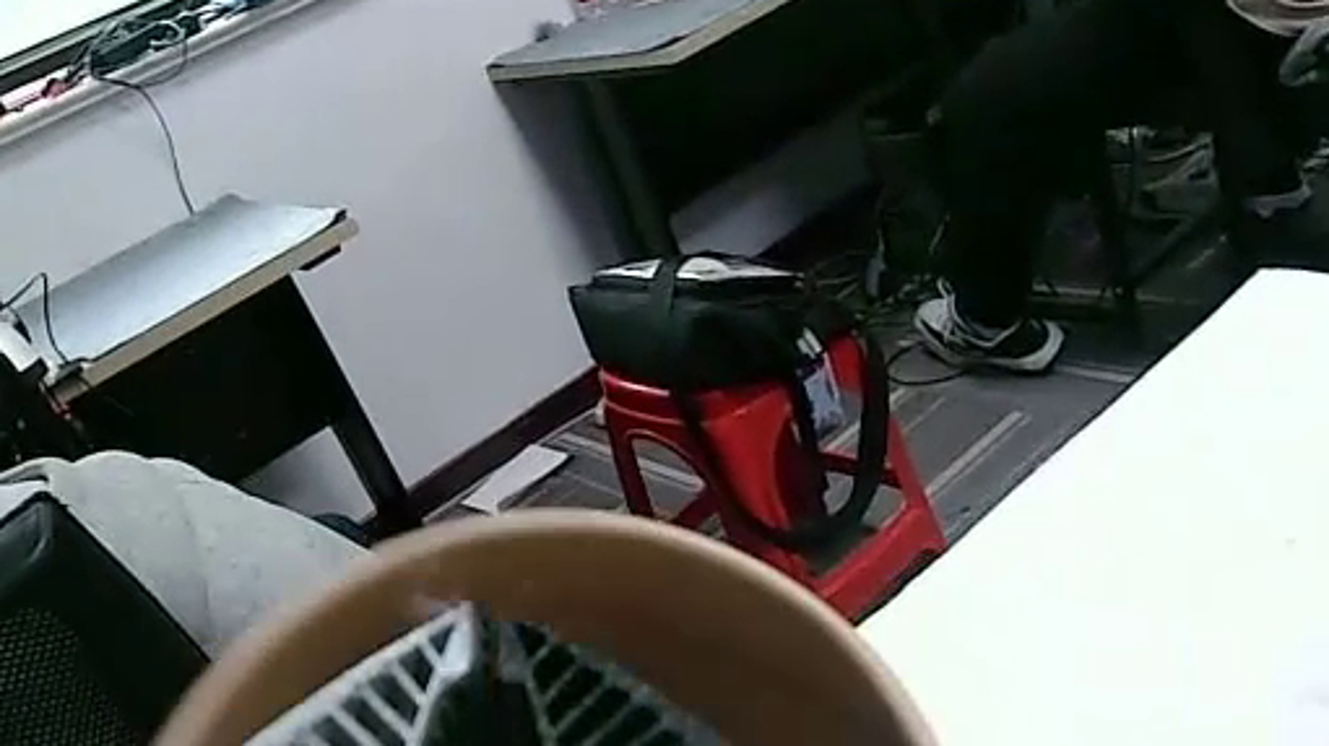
Give me the width of the black bag @ (677,323), please. No need to be exact.
~0.2 m

Report the longest visible dimension of the black bag @ (677,323). No need to be exact.
~0.4 m

Give me the depth of the black bag @ (677,323). No need to be exact.
~1.4 m

